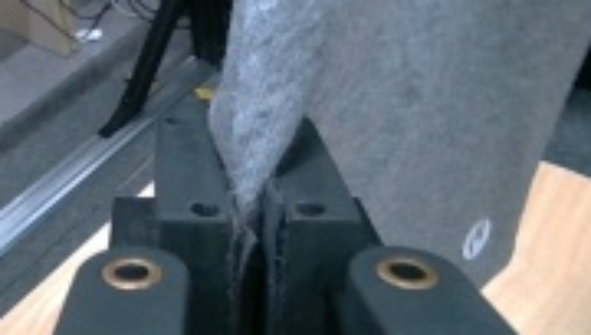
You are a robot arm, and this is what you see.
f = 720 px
The spot at pixel [297, 27] has a depth from the camera of 0.09 m.
The spot at pixel [64, 126] lies at roughly 1.53 m from the camera.
The camera depth at the spot at pixel [1, 4] is 1.72 m.
For the spot at pixel [582, 287] versus the spot at pixel [80, 1], the deeper object is the spot at pixel [80, 1].
